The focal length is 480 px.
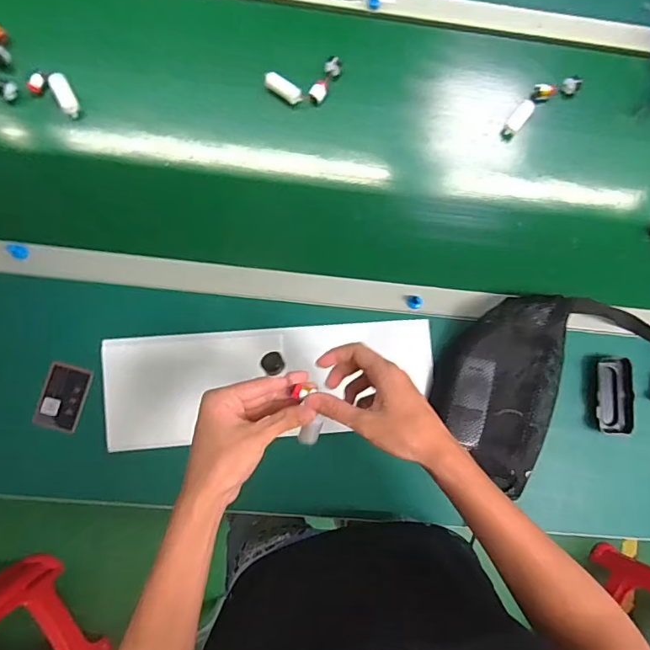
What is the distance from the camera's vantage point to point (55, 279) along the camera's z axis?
2.438 ft

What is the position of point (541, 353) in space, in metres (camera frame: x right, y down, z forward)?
(0.291, 0.039, 0.617)

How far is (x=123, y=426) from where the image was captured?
0.674 meters

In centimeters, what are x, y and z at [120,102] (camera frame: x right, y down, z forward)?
(-28.5, -31.1, 75.0)

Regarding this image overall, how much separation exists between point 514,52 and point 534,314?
0.420 meters

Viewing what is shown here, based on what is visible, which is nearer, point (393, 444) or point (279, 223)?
point (393, 444)

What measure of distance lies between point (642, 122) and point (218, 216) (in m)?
0.689

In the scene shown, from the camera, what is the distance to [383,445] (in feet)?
1.347

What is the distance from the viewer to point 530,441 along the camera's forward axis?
606mm

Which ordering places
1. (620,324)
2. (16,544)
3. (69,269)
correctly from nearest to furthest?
1. (620,324)
2. (69,269)
3. (16,544)

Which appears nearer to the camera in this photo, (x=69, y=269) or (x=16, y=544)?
(x=69, y=269)

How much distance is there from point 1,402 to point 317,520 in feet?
1.852

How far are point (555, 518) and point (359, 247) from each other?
1.751ft

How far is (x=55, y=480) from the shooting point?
913mm

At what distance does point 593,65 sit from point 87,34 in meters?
0.745

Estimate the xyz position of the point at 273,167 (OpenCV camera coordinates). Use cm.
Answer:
(-7.2, -23.0, 75.2)

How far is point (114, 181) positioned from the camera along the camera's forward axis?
73.6 centimetres

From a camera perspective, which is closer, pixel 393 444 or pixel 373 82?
pixel 393 444

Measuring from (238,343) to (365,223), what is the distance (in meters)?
0.296

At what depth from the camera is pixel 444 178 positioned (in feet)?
2.490

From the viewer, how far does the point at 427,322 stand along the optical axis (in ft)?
2.245

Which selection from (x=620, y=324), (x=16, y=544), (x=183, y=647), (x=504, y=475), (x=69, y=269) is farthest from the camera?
(x=16, y=544)

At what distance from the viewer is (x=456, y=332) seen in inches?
26.40
